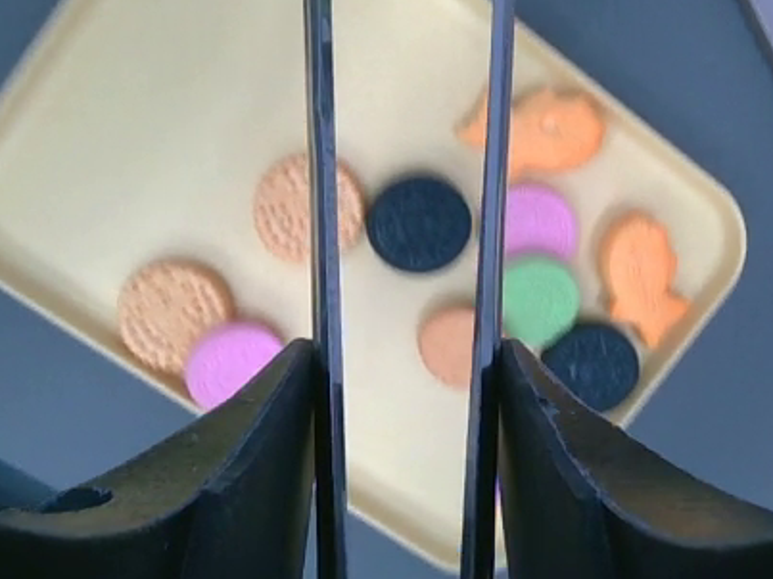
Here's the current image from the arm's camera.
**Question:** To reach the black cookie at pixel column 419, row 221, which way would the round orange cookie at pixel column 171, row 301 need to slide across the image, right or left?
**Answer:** right

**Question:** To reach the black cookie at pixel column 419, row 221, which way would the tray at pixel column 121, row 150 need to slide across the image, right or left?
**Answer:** right

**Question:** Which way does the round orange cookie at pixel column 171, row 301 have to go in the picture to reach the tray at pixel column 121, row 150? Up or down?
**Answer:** up

